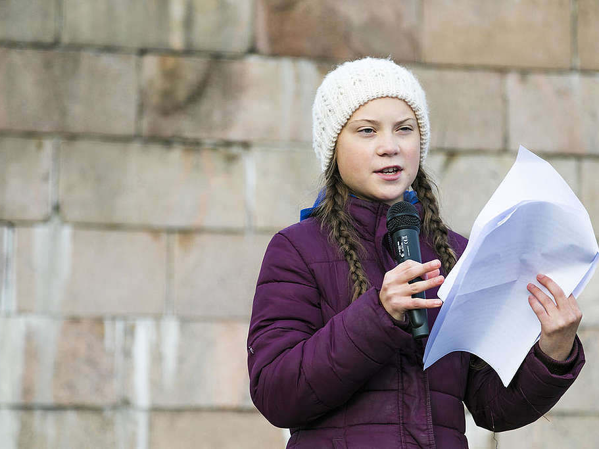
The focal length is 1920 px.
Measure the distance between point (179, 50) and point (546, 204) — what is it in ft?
16.5

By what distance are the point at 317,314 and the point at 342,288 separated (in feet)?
0.29

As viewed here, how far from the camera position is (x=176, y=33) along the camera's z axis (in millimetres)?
9058

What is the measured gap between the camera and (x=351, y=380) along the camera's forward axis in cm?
419

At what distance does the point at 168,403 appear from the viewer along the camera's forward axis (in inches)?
338

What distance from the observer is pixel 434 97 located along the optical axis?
9.36 metres

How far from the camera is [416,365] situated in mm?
4498

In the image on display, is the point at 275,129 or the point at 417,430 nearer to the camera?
the point at 417,430

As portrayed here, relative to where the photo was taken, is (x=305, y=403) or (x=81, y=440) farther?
(x=81, y=440)

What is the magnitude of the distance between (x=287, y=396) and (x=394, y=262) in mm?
611

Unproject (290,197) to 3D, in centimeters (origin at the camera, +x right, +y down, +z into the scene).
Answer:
(-4, -13, 899)

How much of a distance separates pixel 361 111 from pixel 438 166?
426 cm

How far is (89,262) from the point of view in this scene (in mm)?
8678

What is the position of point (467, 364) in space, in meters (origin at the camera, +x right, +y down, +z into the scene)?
(0.43, 0.36, 4.89)

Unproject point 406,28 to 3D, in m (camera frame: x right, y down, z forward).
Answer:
(0.52, -0.96, 9.38)

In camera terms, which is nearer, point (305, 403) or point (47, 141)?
point (305, 403)

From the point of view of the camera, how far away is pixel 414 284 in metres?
3.97

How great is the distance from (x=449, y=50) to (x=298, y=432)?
5123 mm

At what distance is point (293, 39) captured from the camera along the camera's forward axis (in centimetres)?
919

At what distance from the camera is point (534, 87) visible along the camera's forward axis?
9.50 m

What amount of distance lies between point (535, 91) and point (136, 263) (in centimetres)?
222
